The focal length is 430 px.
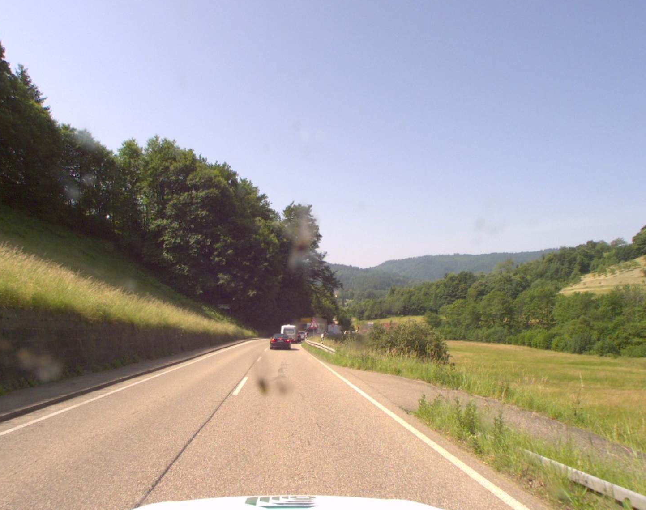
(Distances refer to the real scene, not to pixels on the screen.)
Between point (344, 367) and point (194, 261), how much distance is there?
55446 mm

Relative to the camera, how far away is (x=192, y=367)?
57.1 feet

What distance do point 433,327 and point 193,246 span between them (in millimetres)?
50382

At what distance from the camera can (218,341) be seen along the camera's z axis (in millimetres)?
43122

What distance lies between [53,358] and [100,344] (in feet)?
11.5

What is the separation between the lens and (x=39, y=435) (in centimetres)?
559

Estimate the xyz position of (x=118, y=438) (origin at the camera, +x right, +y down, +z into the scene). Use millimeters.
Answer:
(-2920, 2551, 5587)

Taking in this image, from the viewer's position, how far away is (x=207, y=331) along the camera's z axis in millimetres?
38139

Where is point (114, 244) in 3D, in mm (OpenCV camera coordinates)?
(-36196, -1961, 72977)

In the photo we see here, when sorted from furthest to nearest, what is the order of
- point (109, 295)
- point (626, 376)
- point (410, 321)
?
point (626, 376) > point (410, 321) > point (109, 295)

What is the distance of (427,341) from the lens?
26641 millimetres

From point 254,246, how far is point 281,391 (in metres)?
63.3

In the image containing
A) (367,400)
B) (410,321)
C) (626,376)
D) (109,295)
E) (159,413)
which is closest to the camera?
(159,413)

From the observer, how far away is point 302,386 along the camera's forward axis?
11.4 m

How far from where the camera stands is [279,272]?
7365 centimetres

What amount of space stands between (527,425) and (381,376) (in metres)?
6.13

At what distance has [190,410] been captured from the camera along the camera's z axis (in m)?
7.89

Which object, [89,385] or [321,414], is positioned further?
[89,385]

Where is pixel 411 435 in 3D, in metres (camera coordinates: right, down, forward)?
(1.27, 2.57, 6.11)

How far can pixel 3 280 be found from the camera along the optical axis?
10.0m

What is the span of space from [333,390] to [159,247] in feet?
224

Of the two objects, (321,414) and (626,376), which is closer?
(321,414)

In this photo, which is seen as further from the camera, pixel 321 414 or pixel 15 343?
pixel 15 343
